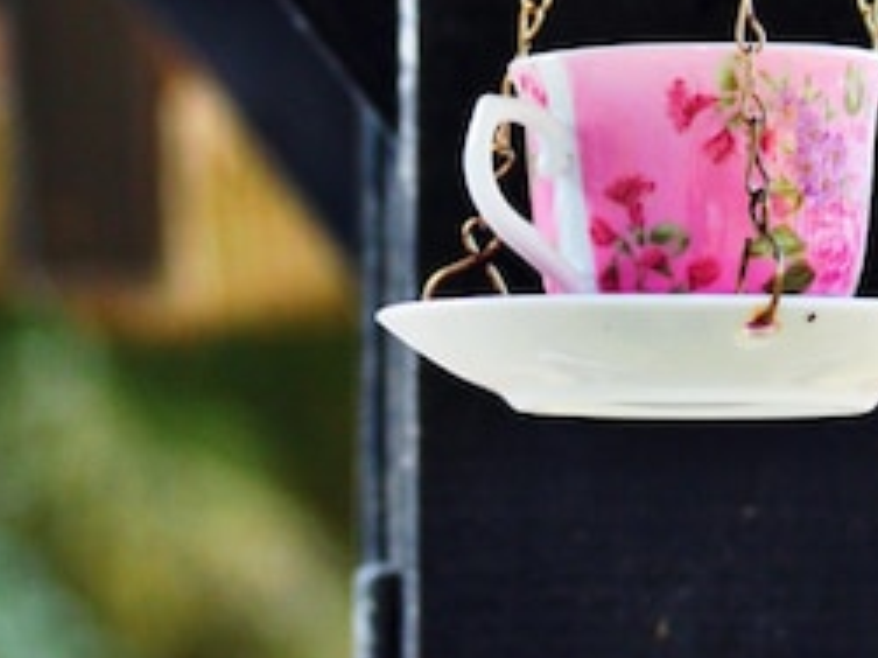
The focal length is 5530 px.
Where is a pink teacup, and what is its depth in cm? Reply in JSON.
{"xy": [683, 166], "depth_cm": 127.0}
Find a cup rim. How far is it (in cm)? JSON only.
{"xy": [704, 47], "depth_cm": 127.0}
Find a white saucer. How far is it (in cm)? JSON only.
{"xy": [687, 351], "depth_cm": 123.1}
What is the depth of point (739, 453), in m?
1.428
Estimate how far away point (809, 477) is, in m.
1.428
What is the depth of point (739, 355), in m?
1.236
